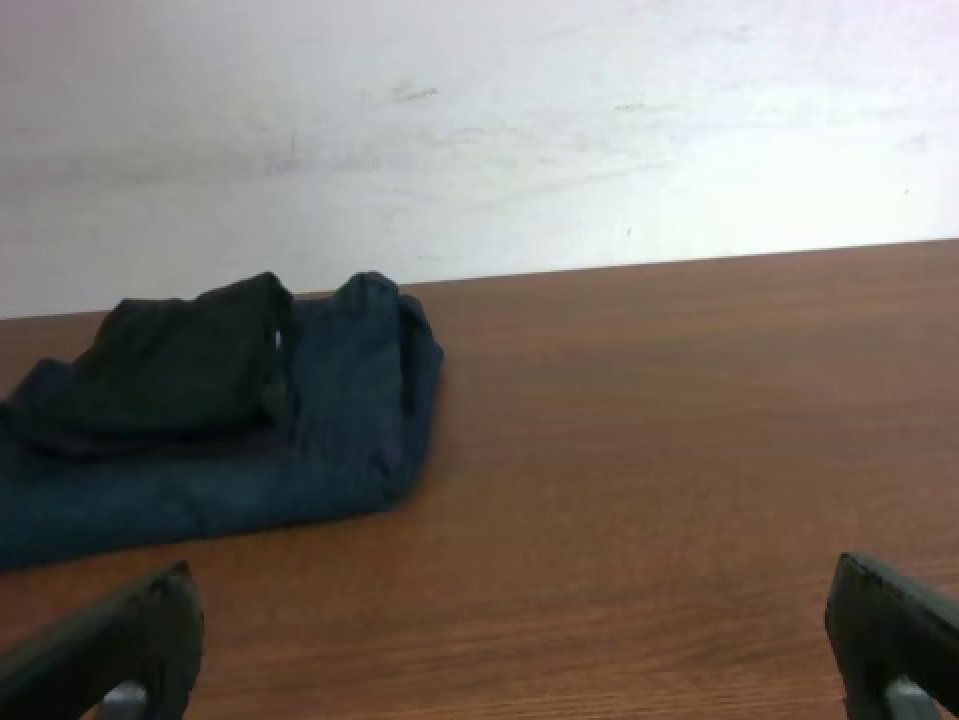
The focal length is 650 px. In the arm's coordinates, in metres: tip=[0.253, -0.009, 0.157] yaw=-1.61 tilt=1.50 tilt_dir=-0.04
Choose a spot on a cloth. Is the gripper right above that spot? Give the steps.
Cloth: pixel (34, 507)
Spot straight below the gripper: below the image
Error right in the image ≈ -0.251 m
Error up in the image ≈ 0.176 m
Image right, in the arm's axes = (cos(yaw), sin(yaw)) = (cos(-1.61), sin(-1.61)) = (-0.039, -0.999)
Image up, in the arm's axes = (-sin(yaw), cos(yaw)) = (0.999, -0.039)
Move = error right × image right + error up × image up = -0.251 × (-0.039, -0.999) + 0.176 × (0.999, -0.039) = (0.186, 0.244) m
Goal = tip + move = (0.253, -0.009) + (0.186, 0.244) = (0.439, 0.235) m
Length of the move = √(0.186² + 0.244²) = 0.307 m
Lined up (within 0.02 m)? 0.307 ≥ 0.02, so no
